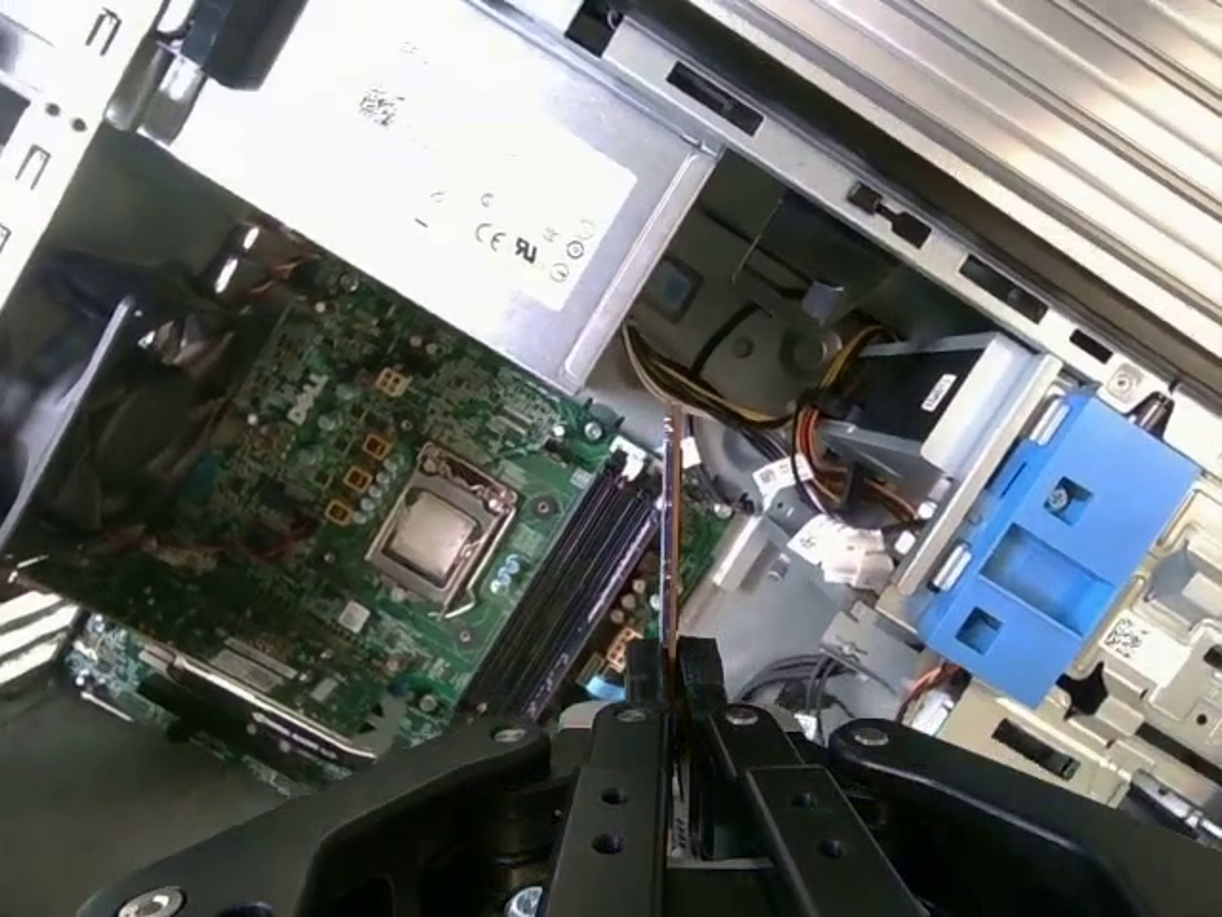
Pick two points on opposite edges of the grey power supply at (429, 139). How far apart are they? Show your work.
True size ≈ 11.4 cm
Edge pixels: (283, 51), (646, 270)
Apparent size = sqrt((646 - 283)^2 + (270 - 51)^2) = 424 px
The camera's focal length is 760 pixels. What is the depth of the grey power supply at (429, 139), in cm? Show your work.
Distance = focal length * true size / apparent size = 760 * 11.4 / 424 = 20.4 cm
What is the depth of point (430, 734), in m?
0.375
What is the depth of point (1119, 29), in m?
0.337
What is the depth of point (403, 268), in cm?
20.8
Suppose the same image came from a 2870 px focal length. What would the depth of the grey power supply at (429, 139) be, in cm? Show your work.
Distance = focal length * true size / apparent size = 2870 * 11.4 / 424 = 77.2 cm
